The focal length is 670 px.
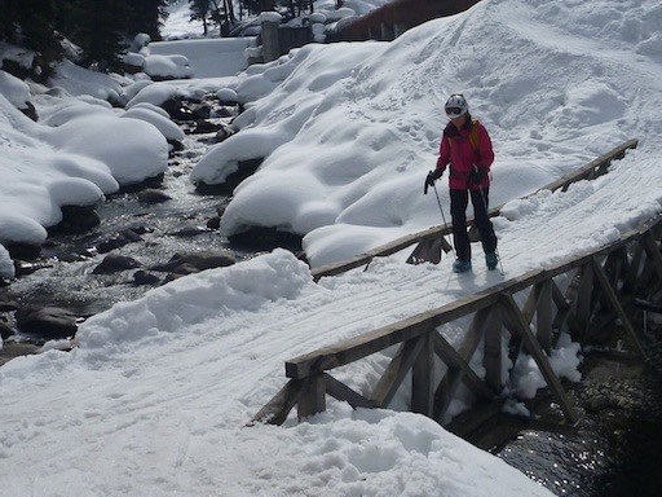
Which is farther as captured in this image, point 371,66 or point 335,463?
point 371,66

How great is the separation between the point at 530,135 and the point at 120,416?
41.7 ft

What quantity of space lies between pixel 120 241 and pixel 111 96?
19.7 m

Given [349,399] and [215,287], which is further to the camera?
[215,287]

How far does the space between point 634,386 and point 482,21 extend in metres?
14.8

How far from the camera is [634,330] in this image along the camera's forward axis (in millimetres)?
8550

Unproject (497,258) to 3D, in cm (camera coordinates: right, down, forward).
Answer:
(204, 12, 815)

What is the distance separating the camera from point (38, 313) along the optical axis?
11188 mm

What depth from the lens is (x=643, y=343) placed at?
8954mm

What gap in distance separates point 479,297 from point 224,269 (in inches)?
115

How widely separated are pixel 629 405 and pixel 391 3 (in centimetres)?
3011

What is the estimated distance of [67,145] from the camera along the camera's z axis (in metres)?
21.7

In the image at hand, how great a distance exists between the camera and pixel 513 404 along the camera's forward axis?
23.1 feet

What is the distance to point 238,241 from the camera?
15.2 meters

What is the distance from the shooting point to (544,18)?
19.7 m

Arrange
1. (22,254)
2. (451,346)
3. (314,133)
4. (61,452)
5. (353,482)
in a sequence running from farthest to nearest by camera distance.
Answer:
(314,133) > (22,254) > (451,346) > (61,452) > (353,482)

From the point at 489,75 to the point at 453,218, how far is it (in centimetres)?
1138

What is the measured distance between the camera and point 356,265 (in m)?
8.86

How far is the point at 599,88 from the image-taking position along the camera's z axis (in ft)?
53.8

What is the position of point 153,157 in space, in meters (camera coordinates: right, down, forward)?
(-5.56, -2.88, 21.43)

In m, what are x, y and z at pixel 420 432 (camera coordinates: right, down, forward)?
(0.58, 1.19, 4.36)

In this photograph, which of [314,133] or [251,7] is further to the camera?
[251,7]

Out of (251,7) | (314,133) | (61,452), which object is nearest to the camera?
(61,452)
